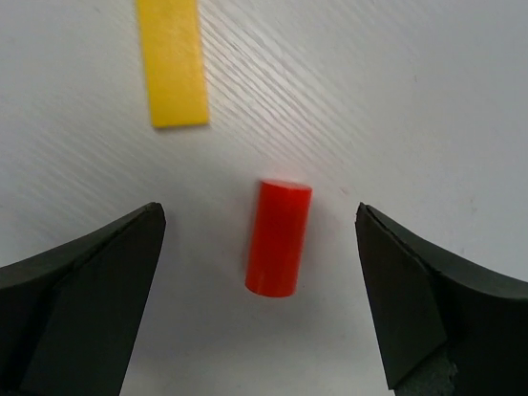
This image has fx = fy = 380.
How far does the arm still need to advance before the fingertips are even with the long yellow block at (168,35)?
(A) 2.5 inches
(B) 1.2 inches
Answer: A
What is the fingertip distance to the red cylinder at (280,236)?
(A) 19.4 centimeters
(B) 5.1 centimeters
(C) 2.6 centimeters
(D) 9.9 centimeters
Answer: C
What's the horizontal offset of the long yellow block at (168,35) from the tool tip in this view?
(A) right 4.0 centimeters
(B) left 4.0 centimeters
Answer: B
